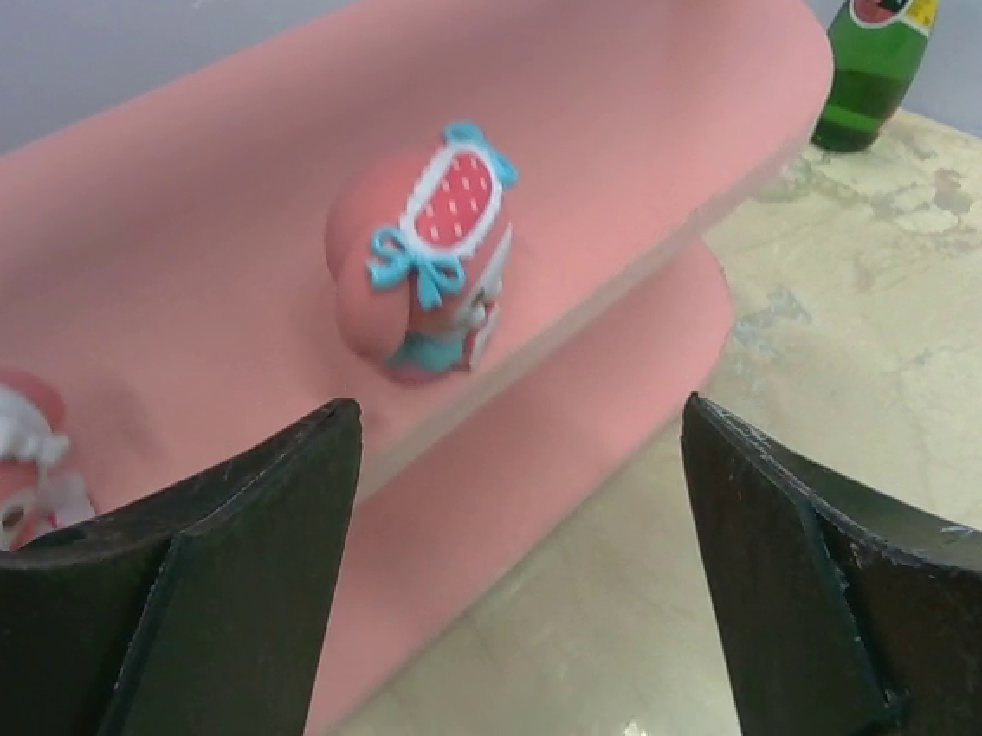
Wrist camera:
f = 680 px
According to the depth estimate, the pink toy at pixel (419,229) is 5.6 inches from the camera.
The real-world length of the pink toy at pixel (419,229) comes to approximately 2.3 inches.
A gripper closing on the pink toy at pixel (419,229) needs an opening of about 1.6 inches.
